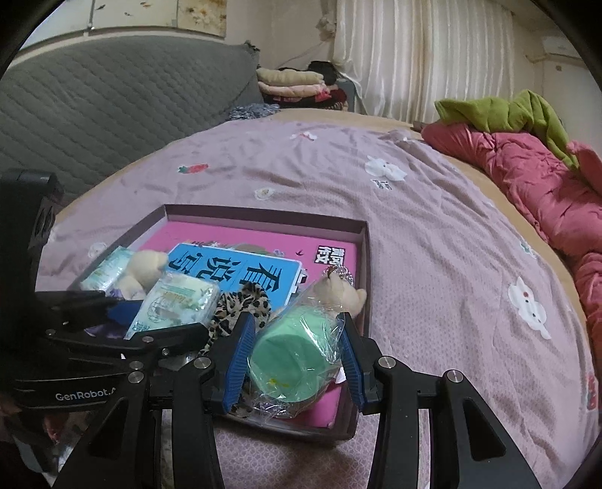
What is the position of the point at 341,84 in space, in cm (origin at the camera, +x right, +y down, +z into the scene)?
(45.3, -178.4, 188.0)

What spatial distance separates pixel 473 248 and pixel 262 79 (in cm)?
181.8

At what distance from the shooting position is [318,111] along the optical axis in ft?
4.24

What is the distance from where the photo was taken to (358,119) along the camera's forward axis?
108.3cm

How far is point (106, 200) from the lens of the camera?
369 mm

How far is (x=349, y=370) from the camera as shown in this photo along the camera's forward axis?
85 millimetres

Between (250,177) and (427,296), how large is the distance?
353 mm

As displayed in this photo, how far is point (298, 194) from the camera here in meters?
0.35

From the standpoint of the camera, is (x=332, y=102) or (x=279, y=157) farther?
(x=332, y=102)

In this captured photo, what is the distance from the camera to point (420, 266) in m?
0.23

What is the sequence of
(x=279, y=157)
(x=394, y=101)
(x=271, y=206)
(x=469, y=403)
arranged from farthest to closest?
(x=394, y=101) > (x=279, y=157) > (x=271, y=206) > (x=469, y=403)

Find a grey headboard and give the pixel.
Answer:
(112,97)

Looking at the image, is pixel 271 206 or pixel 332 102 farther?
pixel 332 102

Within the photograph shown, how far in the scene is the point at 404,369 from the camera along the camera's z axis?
2.79 inches

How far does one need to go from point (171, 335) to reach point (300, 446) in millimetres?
104

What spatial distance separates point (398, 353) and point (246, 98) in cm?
161.3

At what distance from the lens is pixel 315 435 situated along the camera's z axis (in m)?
0.09

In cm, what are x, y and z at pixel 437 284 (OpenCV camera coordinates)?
(14.8, 2.8, 21.3)

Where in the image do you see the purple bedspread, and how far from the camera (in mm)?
(414, 233), 276 mm
